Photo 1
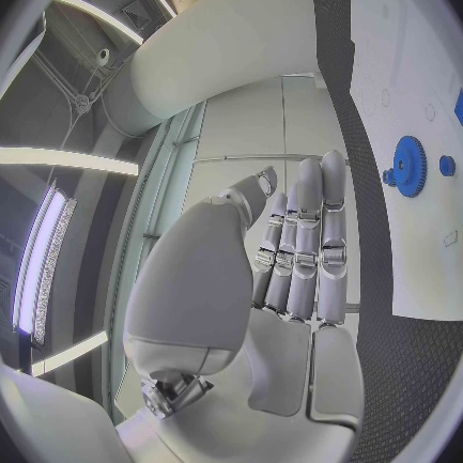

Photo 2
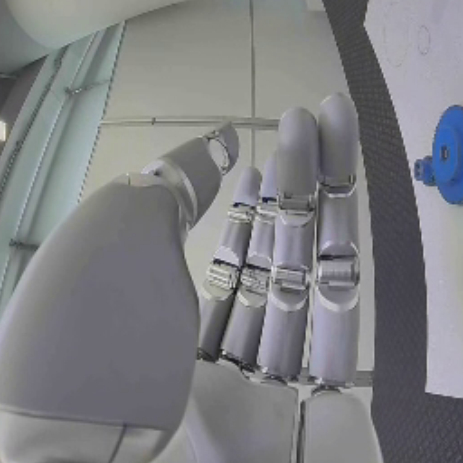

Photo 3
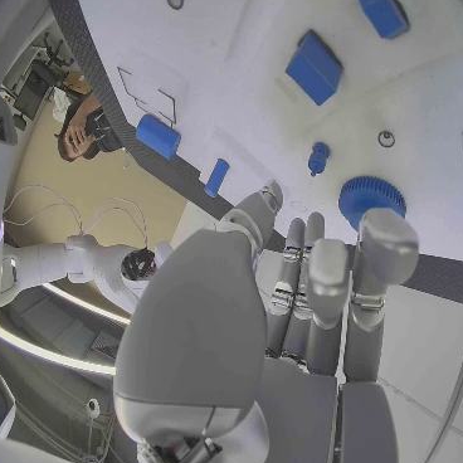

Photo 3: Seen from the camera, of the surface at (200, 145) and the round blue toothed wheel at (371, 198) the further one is the surface at (200, 145).
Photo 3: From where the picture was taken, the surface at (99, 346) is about 2.4 meters away.
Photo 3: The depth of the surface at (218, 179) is 0.2 meters.
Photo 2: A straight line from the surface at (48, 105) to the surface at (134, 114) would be 1.2 meters long.
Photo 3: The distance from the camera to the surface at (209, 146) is 0.2 meters.
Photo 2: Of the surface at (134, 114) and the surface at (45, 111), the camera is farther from the surface at (45, 111).
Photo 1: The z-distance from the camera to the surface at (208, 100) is 1.6 meters.
